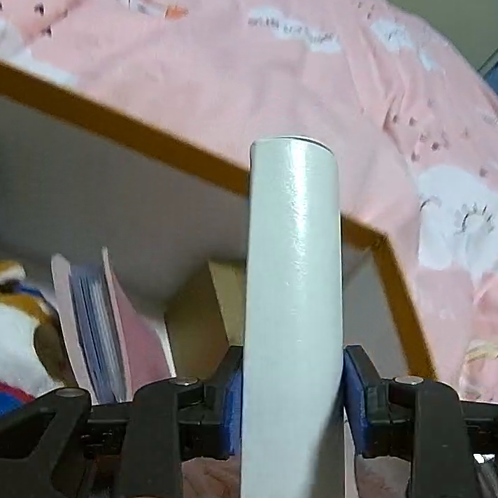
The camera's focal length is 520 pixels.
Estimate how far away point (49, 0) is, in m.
0.390
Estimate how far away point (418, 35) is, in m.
1.131
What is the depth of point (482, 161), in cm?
62.9
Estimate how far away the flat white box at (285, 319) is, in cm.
13.7
